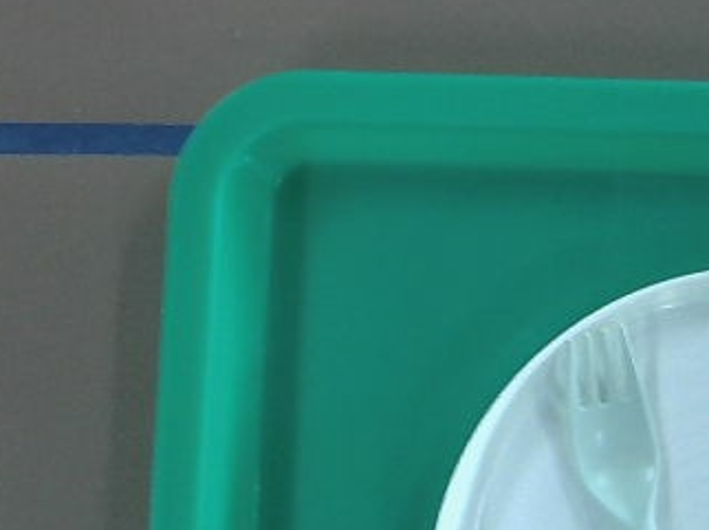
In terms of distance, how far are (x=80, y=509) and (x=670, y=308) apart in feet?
0.551

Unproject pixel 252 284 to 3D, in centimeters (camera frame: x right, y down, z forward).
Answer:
(-2.7, 0.5, 27.6)

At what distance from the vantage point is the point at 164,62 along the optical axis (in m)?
0.282

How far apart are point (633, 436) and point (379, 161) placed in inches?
3.89

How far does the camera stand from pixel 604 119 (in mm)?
246

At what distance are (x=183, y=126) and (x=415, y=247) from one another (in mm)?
72

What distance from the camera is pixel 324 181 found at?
27.8 cm

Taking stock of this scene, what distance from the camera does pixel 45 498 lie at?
0.292 m

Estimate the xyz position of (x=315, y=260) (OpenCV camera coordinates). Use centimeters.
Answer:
(-1.0, -0.1, 28.0)

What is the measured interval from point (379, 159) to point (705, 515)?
0.128 m

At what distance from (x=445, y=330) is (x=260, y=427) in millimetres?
56

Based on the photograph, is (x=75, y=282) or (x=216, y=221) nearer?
(x=216, y=221)

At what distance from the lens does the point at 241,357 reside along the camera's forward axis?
0.274 metres

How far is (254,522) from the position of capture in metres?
0.284

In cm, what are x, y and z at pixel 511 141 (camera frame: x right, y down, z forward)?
(4.1, -3.2, 26.0)

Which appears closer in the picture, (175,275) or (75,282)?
(175,275)

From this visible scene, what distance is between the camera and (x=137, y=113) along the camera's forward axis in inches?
11.14

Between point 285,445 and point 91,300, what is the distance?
0.217 feet

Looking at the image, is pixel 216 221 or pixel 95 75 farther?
pixel 95 75

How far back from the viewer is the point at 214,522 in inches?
10.62

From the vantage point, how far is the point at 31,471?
29.1 cm
